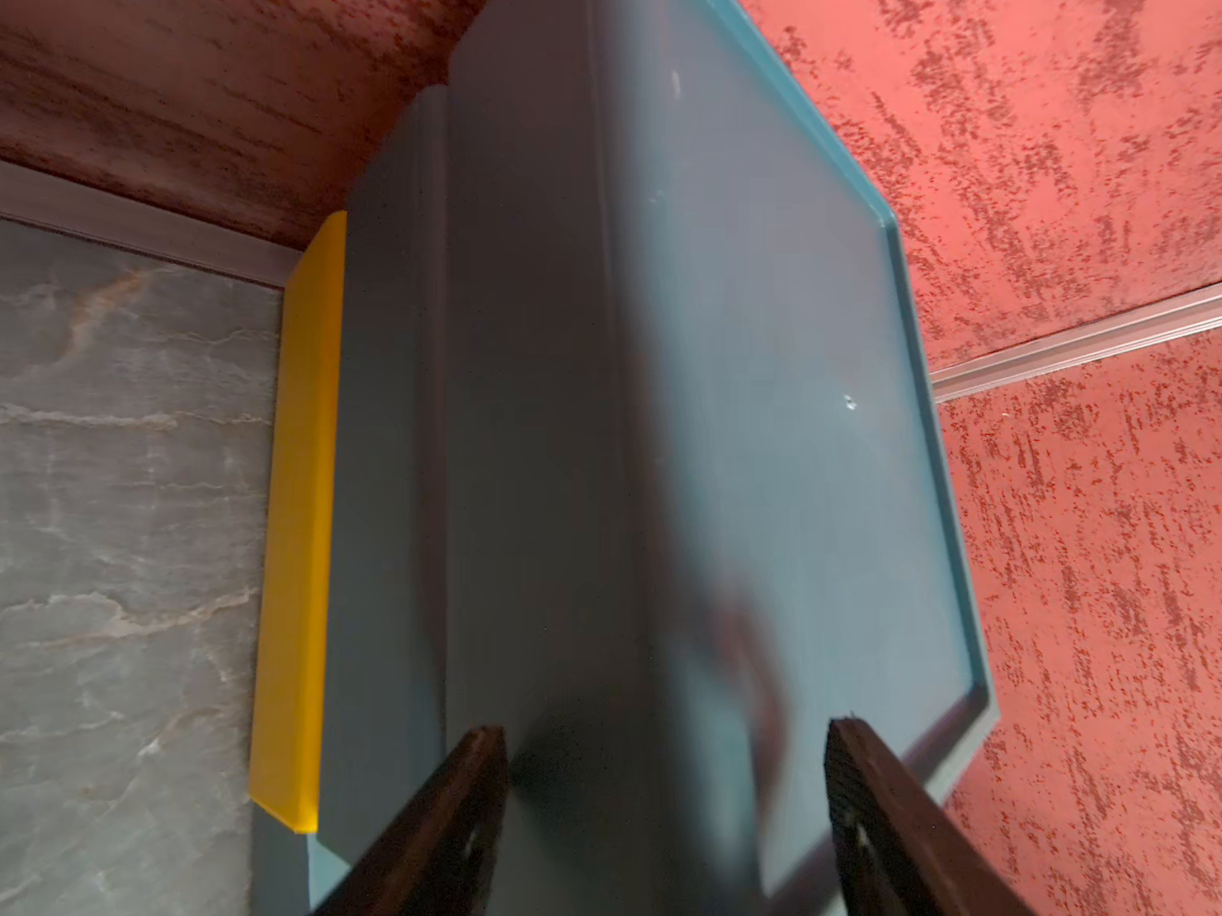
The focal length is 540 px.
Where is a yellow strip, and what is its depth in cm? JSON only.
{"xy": [295, 576], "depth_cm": 18.6}
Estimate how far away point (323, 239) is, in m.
0.21
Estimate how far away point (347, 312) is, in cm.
18.6
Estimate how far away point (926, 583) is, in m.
0.18
